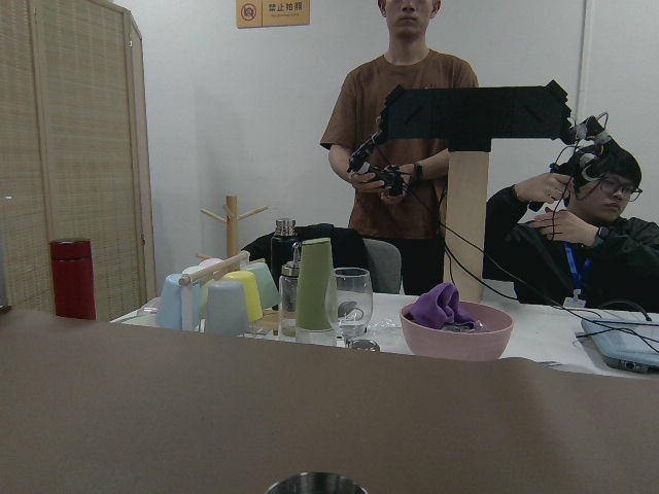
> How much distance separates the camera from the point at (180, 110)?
2.70 m.
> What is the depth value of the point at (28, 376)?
0.57 m.
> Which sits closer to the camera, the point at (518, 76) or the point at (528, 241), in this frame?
The point at (528, 241).
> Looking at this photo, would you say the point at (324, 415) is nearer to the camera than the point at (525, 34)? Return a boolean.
True
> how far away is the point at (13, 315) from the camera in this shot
0.79 m.
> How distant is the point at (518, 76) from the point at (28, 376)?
2.36 m.
